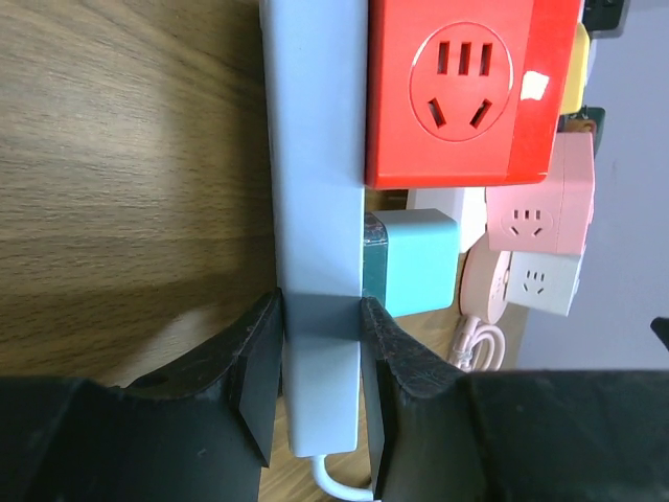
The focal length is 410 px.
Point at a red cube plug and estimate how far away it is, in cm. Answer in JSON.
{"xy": [459, 90], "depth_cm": 10.9}
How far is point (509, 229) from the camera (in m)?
0.266
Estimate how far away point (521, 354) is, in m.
0.812
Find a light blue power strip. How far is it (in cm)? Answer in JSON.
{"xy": [314, 157], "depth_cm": 11.7}
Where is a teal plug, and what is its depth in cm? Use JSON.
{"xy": [414, 263], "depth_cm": 15.8}
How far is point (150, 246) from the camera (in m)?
0.126
